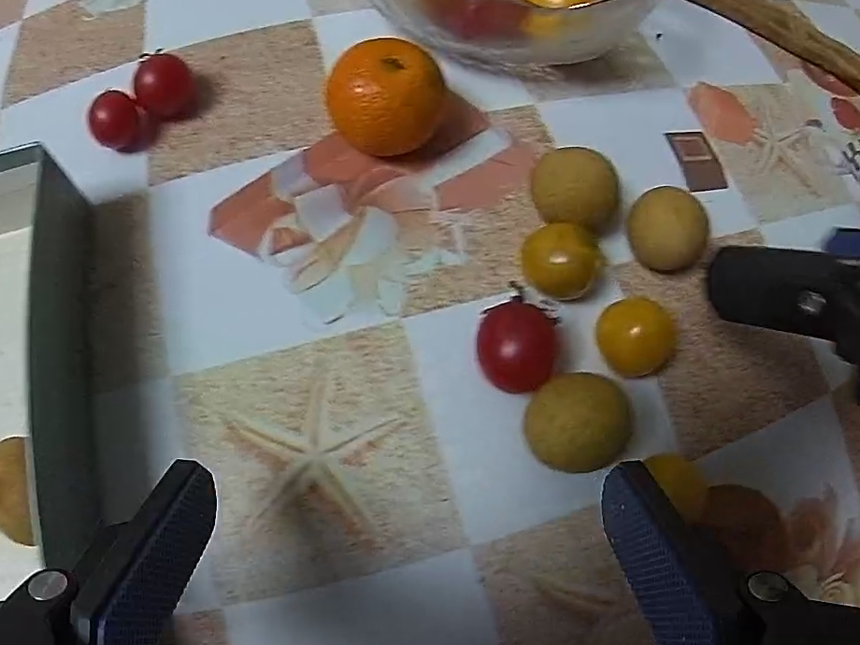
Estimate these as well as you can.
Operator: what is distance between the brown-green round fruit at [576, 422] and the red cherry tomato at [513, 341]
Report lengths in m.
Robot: I get 0.025 meters.
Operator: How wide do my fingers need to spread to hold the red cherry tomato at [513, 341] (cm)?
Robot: Just about 2.1 centimeters.
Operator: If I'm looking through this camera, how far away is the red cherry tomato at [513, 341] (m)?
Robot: 0.139 meters from the camera.
